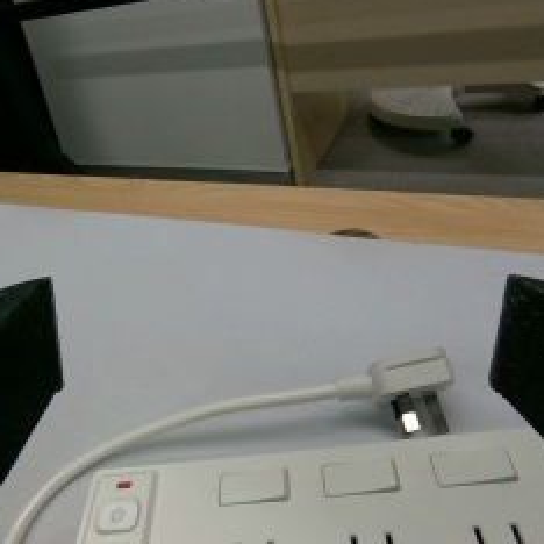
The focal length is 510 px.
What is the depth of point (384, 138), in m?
1.83
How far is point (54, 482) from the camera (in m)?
0.26
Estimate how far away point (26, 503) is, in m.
0.26
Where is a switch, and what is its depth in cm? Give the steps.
Location: (368, 477)
Opposite edges: (323, 480), (395, 474)
Span in the image = √((395 - 323)² + (480 - 474)²) = 72 px
True span ≈ 2.9 cm
Depth = focal length × true span / span in the image = 510 × 2.9 / 72 = 20.5 cm
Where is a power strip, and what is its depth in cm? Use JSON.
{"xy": [477, 489], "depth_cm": 19.1}
